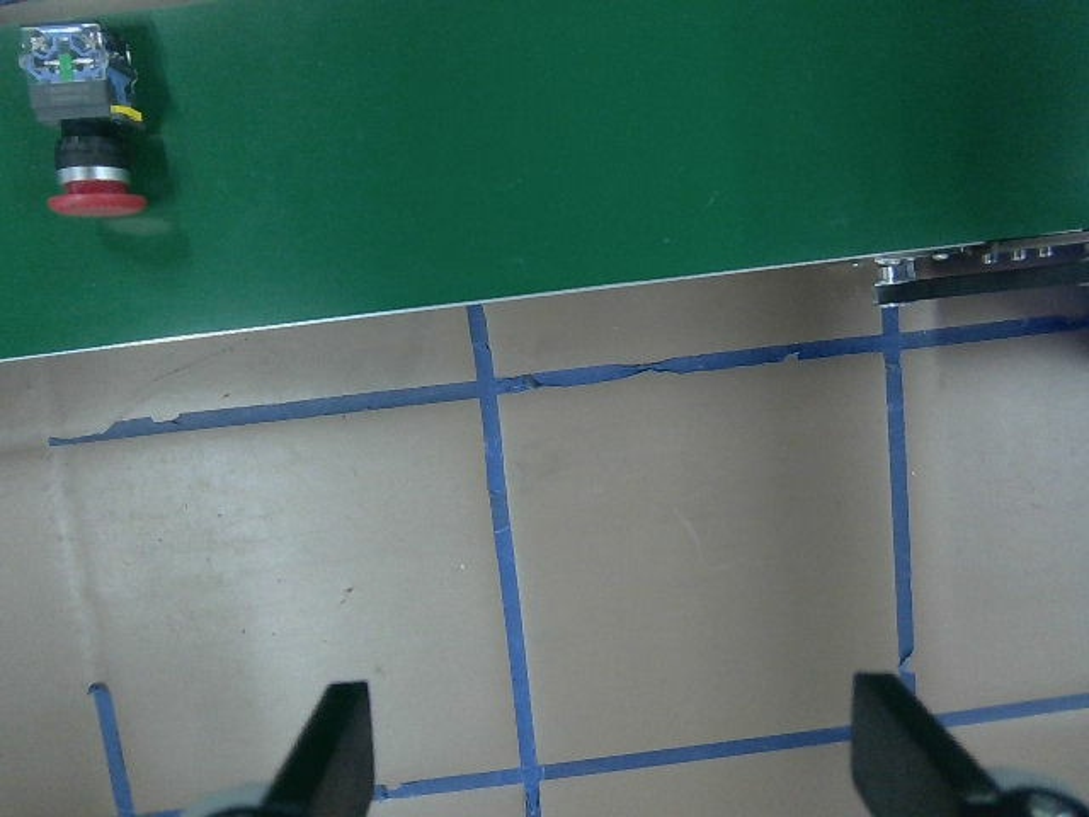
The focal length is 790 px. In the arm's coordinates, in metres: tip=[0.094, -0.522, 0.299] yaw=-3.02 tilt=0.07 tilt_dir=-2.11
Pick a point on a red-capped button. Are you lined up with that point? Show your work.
Red-capped button: pixel (89, 199)
Where the gripper would land: (549, 477)
Error right in the picture ≈ -0.205 m
Error up in the picture ≈ 0.144 m
Picture right, in the arm's axes = (cos(yaw), sin(yaw)) = (cos(-3.02), sin(-3.02)) = (-0.993, -0.121)
Picture up, in the arm's axes = (-sin(yaw), cos(yaw)) = (0.121, -0.993)
Move = error right * picture right + error up * picture up = -0.205 * (-0.993, -0.121) + 0.144 * (0.121, -0.993) = (0.221, -0.118) m
Goal = tip + move = (0.094, -0.522) + (0.221, -0.118) = (0.315, -0.640) m
Distance to move = sqrt(0.221^2 + (-0.118)^2) = 0.251 m
Lined up (within 0.02 m)? 0.251 >= 0.02, so no
